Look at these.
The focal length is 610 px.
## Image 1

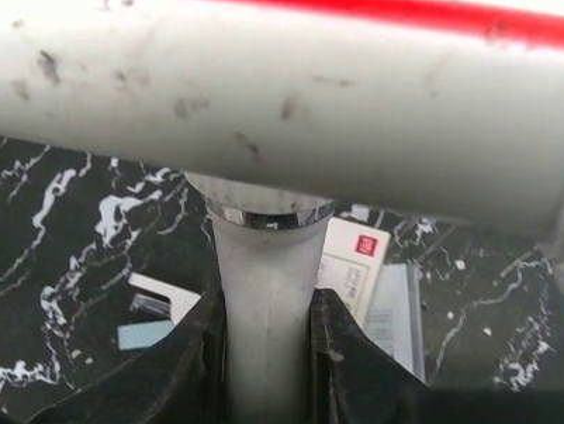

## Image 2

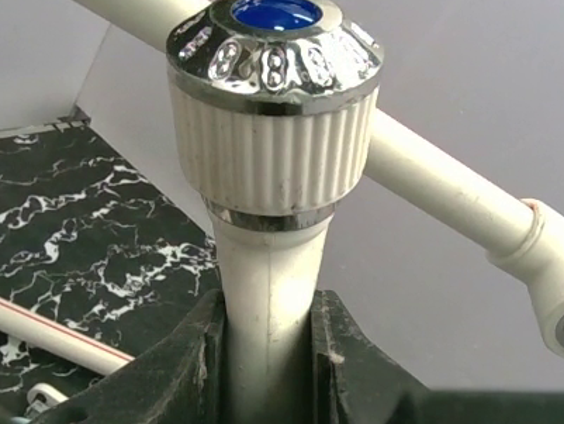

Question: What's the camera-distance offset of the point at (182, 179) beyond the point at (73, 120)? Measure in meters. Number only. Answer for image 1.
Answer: 0.394

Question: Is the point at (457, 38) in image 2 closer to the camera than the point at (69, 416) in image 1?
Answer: no

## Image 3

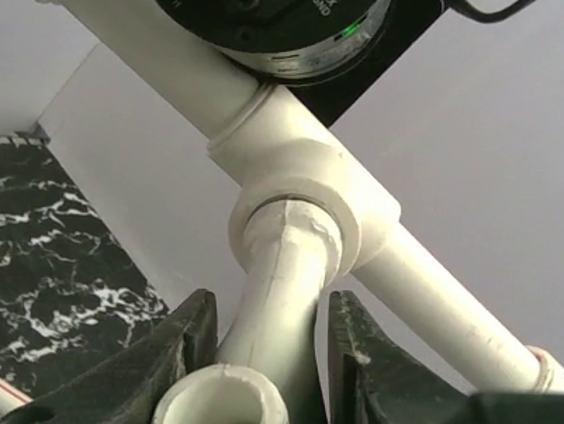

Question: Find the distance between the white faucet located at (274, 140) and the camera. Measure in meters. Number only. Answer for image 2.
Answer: 0.095

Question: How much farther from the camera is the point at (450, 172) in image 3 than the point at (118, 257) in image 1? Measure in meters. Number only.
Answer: 0.221

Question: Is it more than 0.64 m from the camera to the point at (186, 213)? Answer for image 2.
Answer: yes

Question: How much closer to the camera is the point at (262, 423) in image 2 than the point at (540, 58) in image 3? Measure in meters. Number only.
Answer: 0.508

